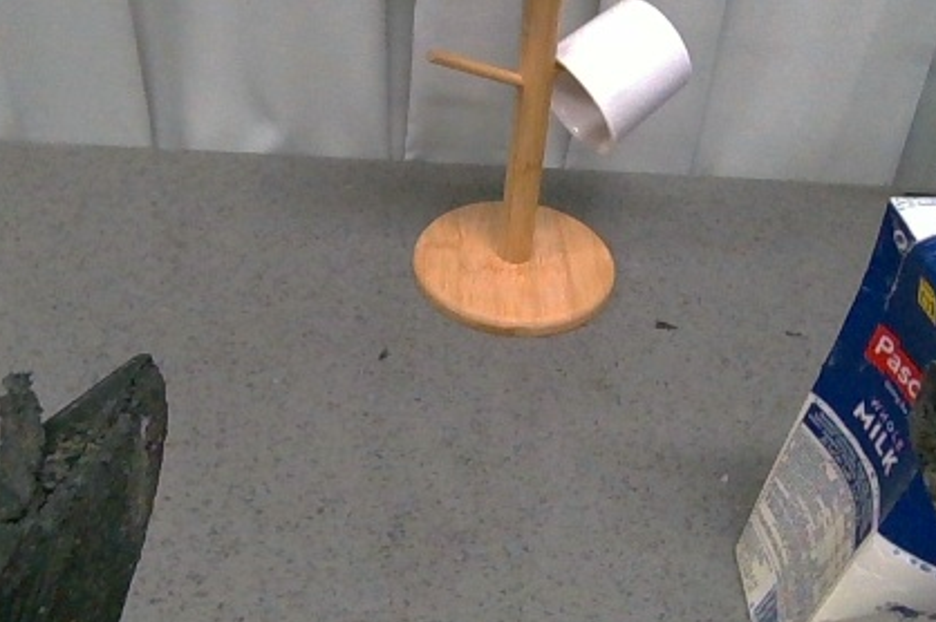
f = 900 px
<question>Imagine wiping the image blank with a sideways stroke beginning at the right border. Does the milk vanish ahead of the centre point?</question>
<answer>Yes.</answer>
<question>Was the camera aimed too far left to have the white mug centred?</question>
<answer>Yes.</answer>
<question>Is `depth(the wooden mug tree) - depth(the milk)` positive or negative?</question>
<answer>Positive.</answer>
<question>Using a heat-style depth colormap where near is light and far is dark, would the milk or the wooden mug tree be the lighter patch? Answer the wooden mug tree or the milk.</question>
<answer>The milk.</answer>
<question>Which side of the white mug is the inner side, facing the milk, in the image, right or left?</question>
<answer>Right.</answer>
